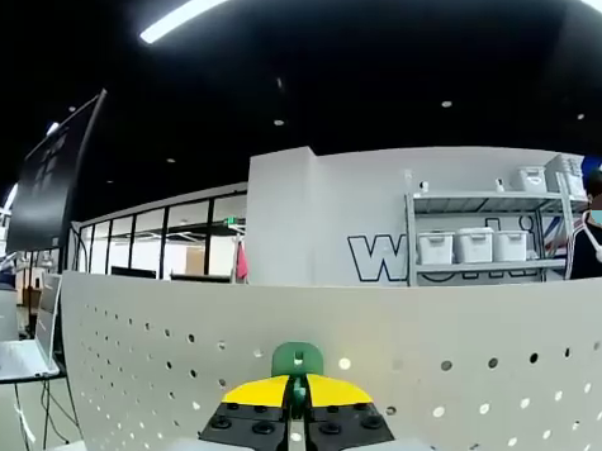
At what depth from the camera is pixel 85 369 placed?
210mm

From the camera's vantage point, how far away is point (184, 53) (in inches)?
68.92

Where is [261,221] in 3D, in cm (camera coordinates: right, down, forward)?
(-41.4, -4.9, 282.1)

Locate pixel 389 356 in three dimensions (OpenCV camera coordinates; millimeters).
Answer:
(44, 63, 114)

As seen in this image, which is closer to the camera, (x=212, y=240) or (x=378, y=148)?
(x=378, y=148)

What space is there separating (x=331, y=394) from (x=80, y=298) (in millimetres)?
312

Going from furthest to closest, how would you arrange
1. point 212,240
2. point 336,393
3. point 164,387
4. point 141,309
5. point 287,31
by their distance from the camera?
point 212,240 > point 287,31 > point 141,309 > point 164,387 > point 336,393

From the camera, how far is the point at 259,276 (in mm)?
2679

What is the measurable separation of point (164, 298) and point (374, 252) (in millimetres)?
2507

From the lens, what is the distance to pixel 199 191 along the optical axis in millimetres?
4010

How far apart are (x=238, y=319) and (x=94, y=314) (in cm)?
19.8

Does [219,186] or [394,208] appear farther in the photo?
[219,186]

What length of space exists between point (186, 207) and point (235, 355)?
4367 mm

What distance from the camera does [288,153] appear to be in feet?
9.595

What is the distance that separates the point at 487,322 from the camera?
100 millimetres

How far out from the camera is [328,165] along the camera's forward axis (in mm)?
2872

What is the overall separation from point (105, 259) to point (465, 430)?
19.630 feet

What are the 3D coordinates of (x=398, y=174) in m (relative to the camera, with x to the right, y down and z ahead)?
(0.989, -0.535, 2.573)

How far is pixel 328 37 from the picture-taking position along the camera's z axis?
5.462 feet

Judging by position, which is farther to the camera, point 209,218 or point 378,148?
point 209,218

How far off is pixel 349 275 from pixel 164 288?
2475mm

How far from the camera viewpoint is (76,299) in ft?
0.769

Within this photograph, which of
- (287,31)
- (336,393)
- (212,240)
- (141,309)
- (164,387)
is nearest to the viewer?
(336,393)
